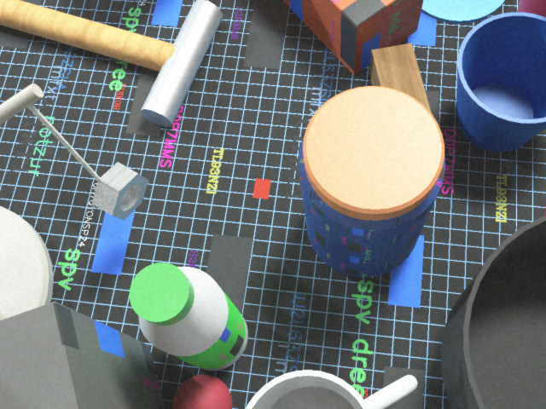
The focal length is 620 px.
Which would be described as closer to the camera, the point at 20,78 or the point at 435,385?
the point at 435,385

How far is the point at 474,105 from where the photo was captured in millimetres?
424

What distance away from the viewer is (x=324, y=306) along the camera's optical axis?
1.493 feet

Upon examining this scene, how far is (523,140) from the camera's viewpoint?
0.45 metres

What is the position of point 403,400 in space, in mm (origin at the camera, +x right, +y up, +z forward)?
(90, -137, 427)

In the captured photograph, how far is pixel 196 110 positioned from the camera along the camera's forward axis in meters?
0.52

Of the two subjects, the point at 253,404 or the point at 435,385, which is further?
the point at 435,385

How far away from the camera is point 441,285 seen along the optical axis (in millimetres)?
452

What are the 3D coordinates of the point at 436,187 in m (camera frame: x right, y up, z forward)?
(0.093, 0.010, 0.350)

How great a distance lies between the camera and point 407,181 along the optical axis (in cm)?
33.4

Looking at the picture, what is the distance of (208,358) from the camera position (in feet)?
1.27

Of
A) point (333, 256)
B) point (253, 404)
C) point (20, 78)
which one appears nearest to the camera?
point (253, 404)

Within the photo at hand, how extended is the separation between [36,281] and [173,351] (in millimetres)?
172

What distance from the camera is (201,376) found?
419 millimetres

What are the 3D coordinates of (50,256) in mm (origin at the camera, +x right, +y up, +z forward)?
(-171, -40, 488)

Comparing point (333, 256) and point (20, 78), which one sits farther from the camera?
point (20, 78)

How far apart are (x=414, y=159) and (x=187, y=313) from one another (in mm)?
147

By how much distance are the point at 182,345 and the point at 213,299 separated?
0.098ft

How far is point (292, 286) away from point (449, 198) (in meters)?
0.14

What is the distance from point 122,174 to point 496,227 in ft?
0.91

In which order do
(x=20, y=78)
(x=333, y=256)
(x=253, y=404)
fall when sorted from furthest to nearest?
(x=20, y=78) > (x=333, y=256) > (x=253, y=404)

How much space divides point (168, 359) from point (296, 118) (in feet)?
0.70

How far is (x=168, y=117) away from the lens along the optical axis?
499mm
